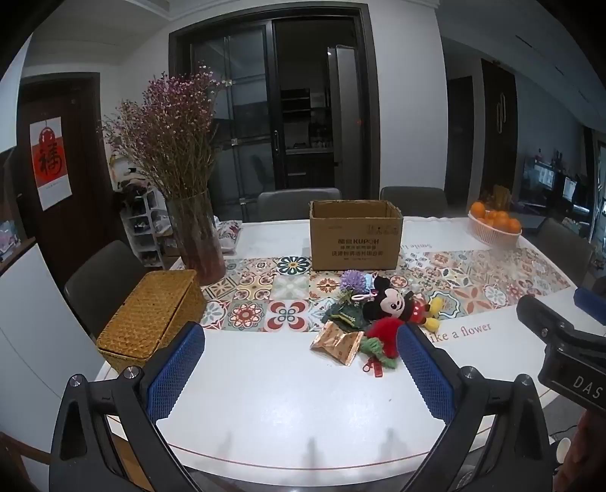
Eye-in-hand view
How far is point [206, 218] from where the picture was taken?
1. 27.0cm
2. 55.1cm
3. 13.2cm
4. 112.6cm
2. 55.1cm
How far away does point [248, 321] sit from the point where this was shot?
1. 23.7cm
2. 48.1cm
2. 48.1cm
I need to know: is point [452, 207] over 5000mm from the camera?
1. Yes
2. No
2. No
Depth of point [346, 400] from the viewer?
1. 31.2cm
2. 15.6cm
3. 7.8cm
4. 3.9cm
1. 31.2cm
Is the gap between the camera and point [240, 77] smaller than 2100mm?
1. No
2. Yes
2. Yes
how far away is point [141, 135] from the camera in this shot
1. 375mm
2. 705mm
1. 375mm
